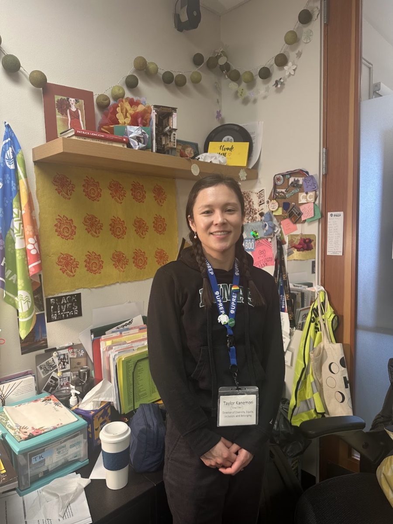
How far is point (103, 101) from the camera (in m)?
1.667
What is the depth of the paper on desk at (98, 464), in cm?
130.1
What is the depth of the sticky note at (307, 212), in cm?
185.1
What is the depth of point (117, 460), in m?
1.233
